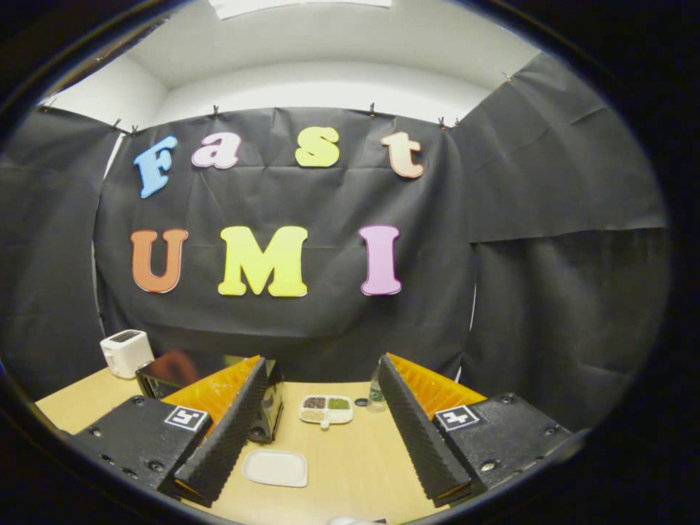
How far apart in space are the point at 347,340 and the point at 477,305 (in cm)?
59.4

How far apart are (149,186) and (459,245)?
1544 mm

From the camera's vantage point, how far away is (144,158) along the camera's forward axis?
2.553ft

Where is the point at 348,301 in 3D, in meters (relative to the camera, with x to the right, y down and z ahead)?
(-0.005, 0.171, 0.894)

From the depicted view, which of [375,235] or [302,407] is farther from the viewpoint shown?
[375,235]

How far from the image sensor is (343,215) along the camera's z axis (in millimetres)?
949

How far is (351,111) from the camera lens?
989 mm

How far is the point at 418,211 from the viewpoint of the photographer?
95.0cm

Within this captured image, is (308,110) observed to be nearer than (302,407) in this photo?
No

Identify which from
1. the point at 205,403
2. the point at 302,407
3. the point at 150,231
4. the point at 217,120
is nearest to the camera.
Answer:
the point at 205,403

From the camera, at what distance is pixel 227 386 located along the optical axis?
0.099 metres

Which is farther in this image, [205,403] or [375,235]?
[375,235]

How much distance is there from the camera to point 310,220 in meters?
0.939

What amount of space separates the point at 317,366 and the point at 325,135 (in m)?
1.178

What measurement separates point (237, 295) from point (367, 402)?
66.9cm

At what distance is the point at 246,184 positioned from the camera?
35.16 inches

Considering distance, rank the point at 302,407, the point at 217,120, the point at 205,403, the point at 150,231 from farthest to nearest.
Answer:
the point at 217,120 → the point at 150,231 → the point at 302,407 → the point at 205,403

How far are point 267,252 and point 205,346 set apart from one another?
0.535 m

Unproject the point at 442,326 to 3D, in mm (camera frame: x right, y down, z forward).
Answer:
(410, 309, 928)

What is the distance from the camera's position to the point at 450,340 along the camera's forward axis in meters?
0.935

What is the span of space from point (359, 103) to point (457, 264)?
3.599 feet

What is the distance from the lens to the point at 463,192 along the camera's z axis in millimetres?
987

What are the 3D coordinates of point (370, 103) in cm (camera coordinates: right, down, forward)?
(15.9, -103.1, 103.2)
